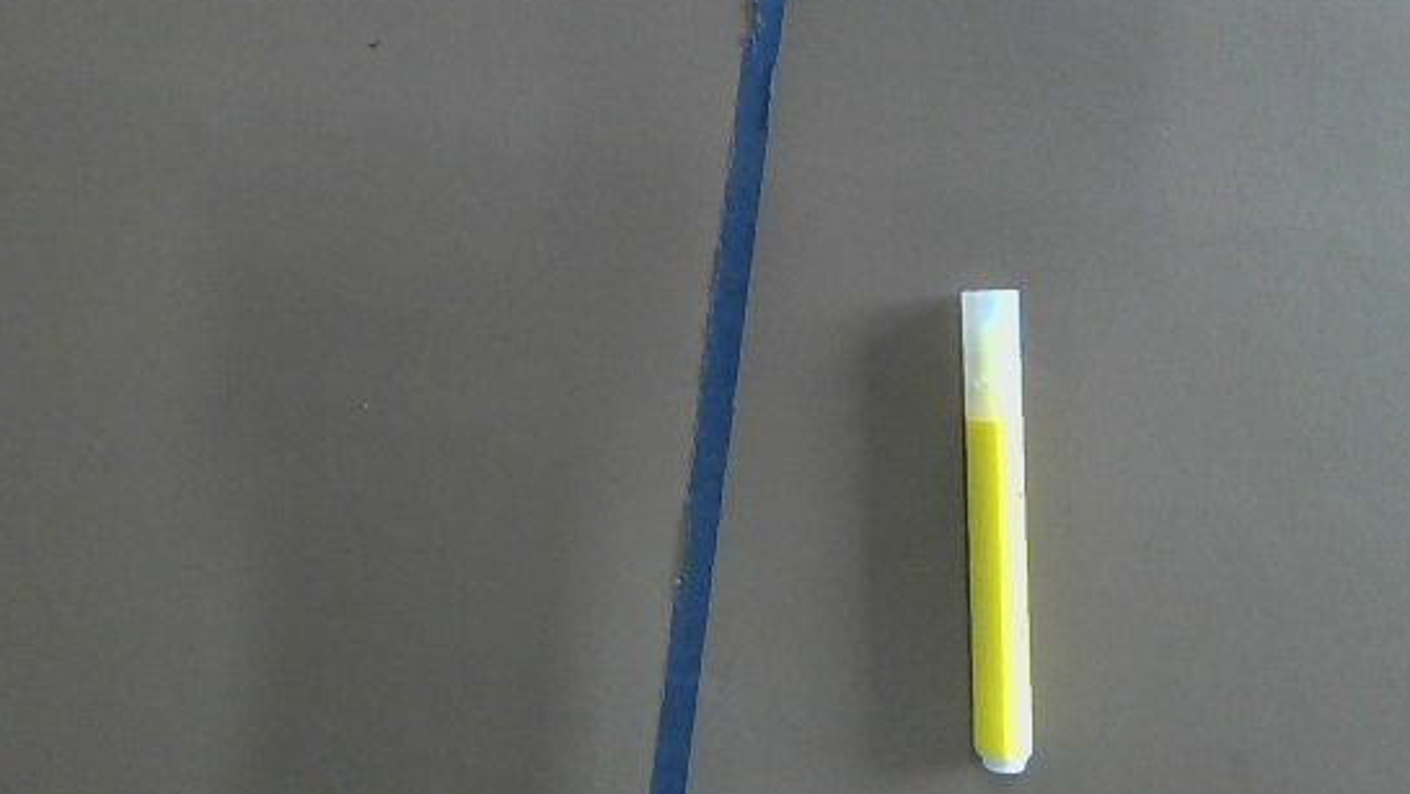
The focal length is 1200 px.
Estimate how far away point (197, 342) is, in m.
0.344
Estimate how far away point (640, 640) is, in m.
0.342
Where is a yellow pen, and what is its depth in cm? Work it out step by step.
Location: (997, 559)
Opposite edges: (989, 290), (1004, 771)
Size in the image = √((1004 − 989)² + (771 − 290)²) = 481 px
Actual size ≈ 13.4 cm
Depth = focal length × actual size ÷ size in the image = 1200 × 13.4 ÷ 481 = 33.4 cm
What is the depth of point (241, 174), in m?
0.344
